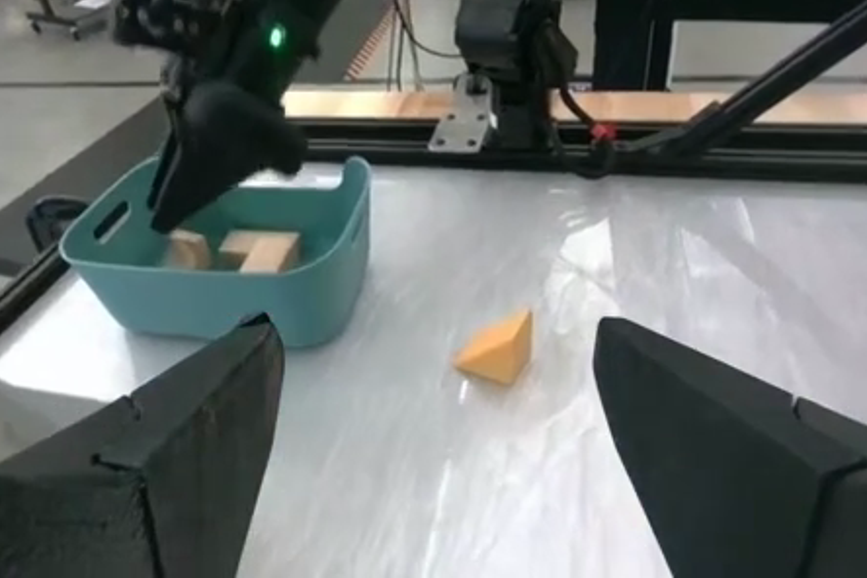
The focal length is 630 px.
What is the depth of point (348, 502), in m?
0.355
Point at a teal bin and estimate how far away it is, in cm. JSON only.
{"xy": [165, 301], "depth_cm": 44.0}
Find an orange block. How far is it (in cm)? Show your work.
Location: (493, 356)
Endpoints: (478, 376), (531, 316)
Apparent size = √((531 − 478)² + (376 − 316)²) = 80 px
Physical size ≈ 5.2 cm
Distance from the camera = focal length × physical size ÷ apparent size = 630 × 5.2 ÷ 80 = 41.0 cm
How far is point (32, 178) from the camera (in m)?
2.817
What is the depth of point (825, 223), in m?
0.498
